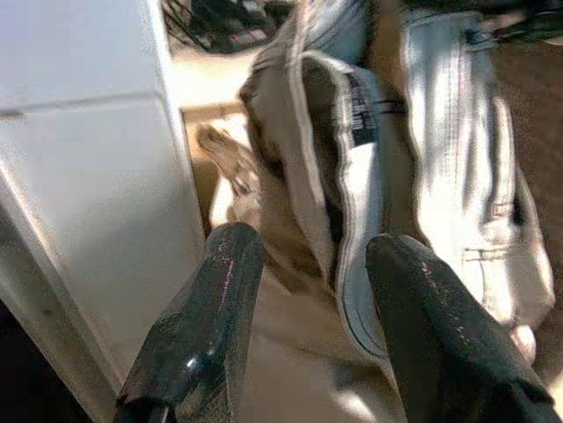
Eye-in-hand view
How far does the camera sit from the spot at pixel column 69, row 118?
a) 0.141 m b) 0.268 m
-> b) 0.268 m
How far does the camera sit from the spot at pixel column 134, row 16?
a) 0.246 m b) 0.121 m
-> a) 0.246 m
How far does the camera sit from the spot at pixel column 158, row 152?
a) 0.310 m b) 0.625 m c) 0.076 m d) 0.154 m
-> a) 0.310 m
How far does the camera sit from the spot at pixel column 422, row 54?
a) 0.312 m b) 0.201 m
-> b) 0.201 m
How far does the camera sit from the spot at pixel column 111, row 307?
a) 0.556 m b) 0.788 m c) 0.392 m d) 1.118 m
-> c) 0.392 m
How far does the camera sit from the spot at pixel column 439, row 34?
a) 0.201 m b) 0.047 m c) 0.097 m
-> a) 0.201 m
